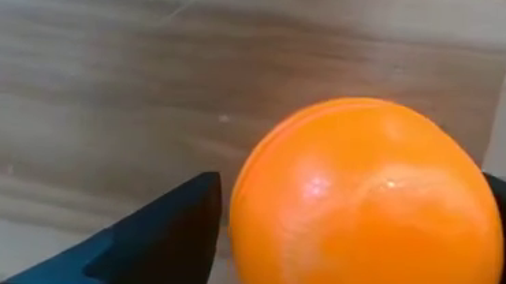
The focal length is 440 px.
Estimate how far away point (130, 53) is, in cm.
10.6
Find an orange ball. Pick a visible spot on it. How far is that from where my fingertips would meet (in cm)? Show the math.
Where the fingertips would meet: at (346, 191), depth ~ 10.9 cm
Orange ball: at (367, 225), depth ~ 7.2 cm
Ahead = object depth - fingertip depth = 7.2 - 10.9 = -3.7 cm
Right of the fingertips ~ 0.0 cm
Down from the fingertips ~ -0.1 cm
Straight-line distance = sqrt(ahead**2 + right**2 + down**2) = sqrt((-3.7)**2 + 0.0**2 + (-0.1)**2) = 3.7 cm
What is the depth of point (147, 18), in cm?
10.5
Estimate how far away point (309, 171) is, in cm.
7.5
